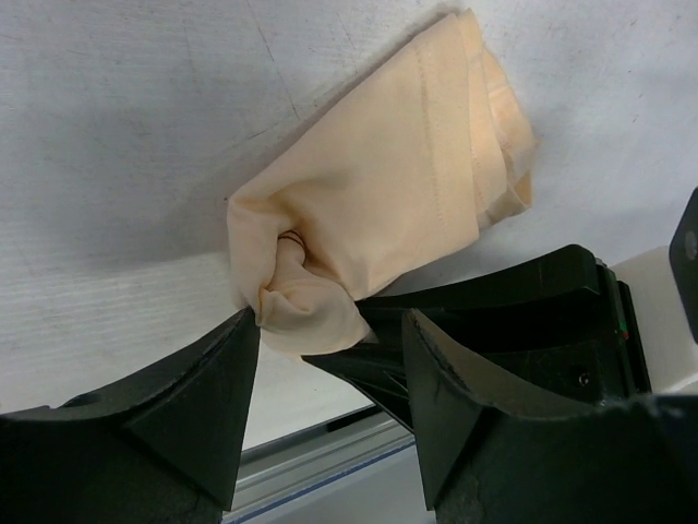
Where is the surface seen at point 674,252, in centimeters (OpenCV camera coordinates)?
(11.1, -0.5, 14.3)

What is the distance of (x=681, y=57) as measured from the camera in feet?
0.803

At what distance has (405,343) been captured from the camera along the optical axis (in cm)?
14.3

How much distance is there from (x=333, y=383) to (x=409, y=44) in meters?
0.200

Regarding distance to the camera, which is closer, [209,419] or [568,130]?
[209,419]

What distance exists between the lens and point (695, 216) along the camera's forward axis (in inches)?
5.17

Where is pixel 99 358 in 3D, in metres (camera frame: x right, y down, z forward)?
(-0.101, 0.037, 0.173)

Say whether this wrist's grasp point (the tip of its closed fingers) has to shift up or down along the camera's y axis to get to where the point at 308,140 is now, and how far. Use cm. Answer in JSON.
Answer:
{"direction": "up", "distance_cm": 6.3}

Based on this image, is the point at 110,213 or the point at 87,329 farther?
the point at 87,329

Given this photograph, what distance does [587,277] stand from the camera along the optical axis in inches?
6.38

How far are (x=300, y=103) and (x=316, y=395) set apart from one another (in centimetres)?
18.8

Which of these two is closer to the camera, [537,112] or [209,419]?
[209,419]

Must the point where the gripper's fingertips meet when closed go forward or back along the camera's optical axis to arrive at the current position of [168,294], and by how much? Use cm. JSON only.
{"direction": "forward", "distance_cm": 2.1}

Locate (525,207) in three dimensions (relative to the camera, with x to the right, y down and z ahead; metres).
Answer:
(0.091, -0.030, 0.219)

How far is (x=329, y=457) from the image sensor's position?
352 millimetres

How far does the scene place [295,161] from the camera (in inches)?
6.06

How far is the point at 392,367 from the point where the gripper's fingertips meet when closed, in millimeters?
51

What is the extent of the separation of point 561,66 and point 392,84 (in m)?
0.101

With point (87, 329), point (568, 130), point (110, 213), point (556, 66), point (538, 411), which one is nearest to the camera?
point (538, 411)

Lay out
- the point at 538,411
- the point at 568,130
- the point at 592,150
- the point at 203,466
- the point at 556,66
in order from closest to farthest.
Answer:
1. the point at 538,411
2. the point at 203,466
3. the point at 556,66
4. the point at 568,130
5. the point at 592,150

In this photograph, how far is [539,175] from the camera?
0.814ft

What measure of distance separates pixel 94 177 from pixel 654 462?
0.482 ft

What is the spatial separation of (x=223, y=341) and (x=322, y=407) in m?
0.193

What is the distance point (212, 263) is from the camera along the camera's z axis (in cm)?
17.2

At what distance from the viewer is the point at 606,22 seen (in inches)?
7.78

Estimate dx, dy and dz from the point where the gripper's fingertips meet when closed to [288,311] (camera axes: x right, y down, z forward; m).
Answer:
(-0.017, -0.001, 0.011)

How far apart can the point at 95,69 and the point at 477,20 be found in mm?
132
